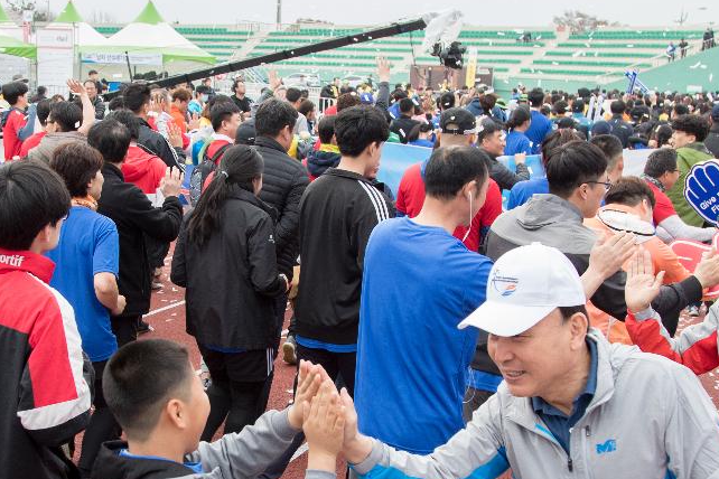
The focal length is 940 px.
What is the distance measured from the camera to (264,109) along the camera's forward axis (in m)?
5.99

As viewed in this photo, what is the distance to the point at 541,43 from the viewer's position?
51214 millimetres

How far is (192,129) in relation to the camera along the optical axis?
46.1 feet

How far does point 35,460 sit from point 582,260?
2.30 meters

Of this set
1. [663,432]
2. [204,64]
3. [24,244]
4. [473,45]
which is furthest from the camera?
[473,45]

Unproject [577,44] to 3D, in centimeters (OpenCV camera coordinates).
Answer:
(1092, -980, 4990)

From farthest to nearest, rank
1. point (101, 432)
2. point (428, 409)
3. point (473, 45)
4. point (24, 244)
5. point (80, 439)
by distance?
point (473, 45), point (80, 439), point (101, 432), point (428, 409), point (24, 244)

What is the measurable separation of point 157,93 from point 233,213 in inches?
407

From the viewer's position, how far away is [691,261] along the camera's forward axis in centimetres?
493

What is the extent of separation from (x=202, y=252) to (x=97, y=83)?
515 inches

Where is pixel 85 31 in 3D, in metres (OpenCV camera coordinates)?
(-6.23, -4.71, 21.44)

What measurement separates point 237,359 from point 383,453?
8.96ft

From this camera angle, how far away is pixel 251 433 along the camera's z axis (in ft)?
8.08

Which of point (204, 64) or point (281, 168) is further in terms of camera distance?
point (204, 64)

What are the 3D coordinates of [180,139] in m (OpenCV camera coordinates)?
(-2.23, -1.24, 11.75)

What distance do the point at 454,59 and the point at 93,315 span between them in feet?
19.6

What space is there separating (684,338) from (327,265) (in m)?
1.85

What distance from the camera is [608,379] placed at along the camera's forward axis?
2.34 meters

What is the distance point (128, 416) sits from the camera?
2.13 metres

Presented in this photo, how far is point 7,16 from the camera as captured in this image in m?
42.3

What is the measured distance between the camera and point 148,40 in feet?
70.9

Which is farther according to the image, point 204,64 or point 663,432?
point 204,64

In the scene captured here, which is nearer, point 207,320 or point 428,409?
point 428,409
